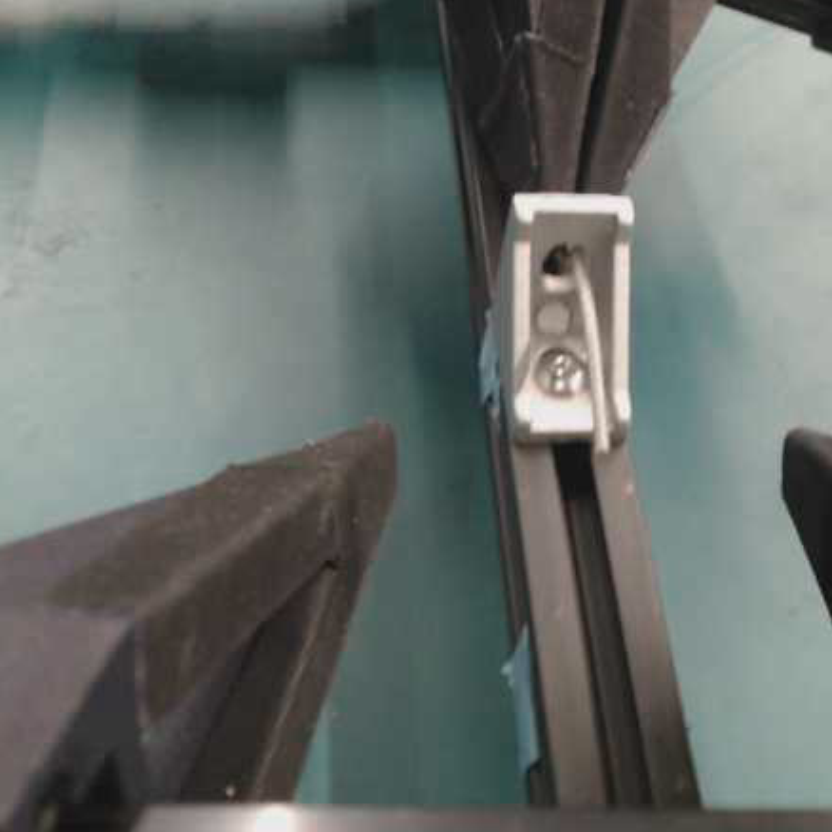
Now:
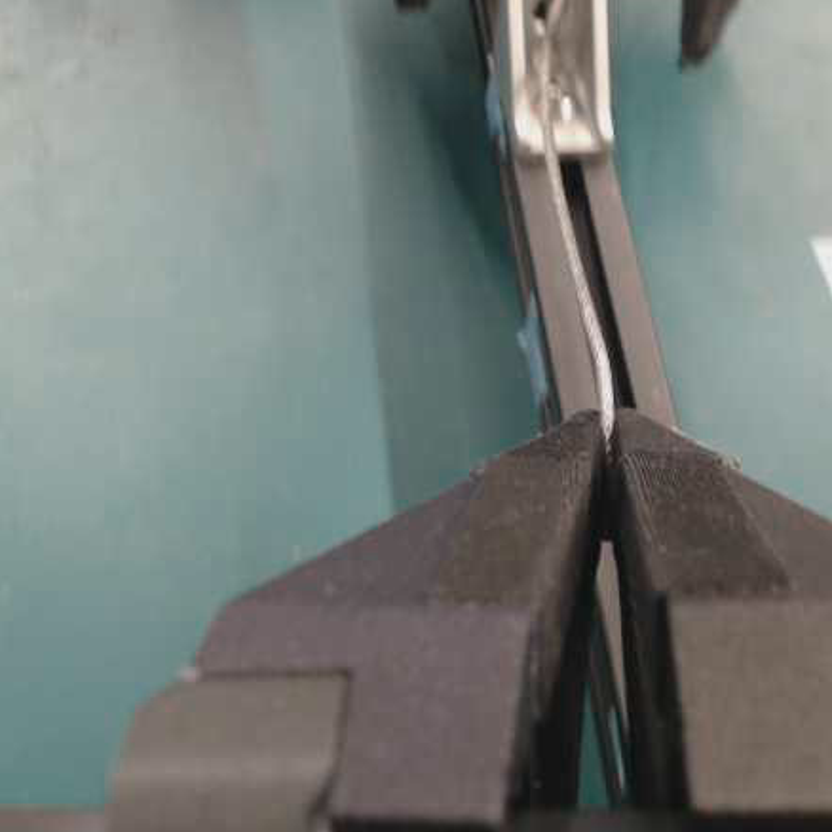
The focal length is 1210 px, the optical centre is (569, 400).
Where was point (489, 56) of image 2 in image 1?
[487, 312]
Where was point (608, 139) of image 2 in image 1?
[625, 423]
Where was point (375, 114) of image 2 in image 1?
[351, 356]
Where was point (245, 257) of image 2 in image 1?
hidden
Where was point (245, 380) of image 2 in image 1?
hidden
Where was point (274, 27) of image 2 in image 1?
[244, 247]
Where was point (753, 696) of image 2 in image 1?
moved
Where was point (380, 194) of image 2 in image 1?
hidden
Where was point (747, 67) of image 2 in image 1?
[775, 314]
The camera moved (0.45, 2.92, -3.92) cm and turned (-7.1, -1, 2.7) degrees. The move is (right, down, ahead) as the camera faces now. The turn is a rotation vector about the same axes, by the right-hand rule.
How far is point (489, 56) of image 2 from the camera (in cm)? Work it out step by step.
In image 1: (487, 312)
Lens distortion: small
With the camera's turn undone = (487, 312) rotated by (7.1, 1, -2.7) degrees = (499, 163)
Shift in y = 163 − 56 = 107 px
Pixels from centre = 163 − 400 = -237 px
Depth = (focal length × move down − pixels from centre × move ahead) ÷ shift = (1210 × 2.92 − (-237) × (-3.92)) ÷ 107 = (3533.2 − 929.04) ÷ 107 = 2604.16 ÷ 107 = 24.3 cm
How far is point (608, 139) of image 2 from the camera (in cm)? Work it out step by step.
In image 1: (625, 423)
Lens distortion: small
With the camera's turn undone = (625, 423) rotated by (7.1, 1, -2.7) degrees = (644, 269)
Shift in y = 269 − 139 = 130 px
Pixels from centre = 269 − 400 = -131 px
Depth = (focal length × move down − pixels from centre × move ahead) ÷ shift = (1210 × 2.92 − (-131) × (-3.92)) ÷ 130 = (3533.2 − 513.52) ÷ 130 = 3019.68 ÷ 130 = 23.2 cm
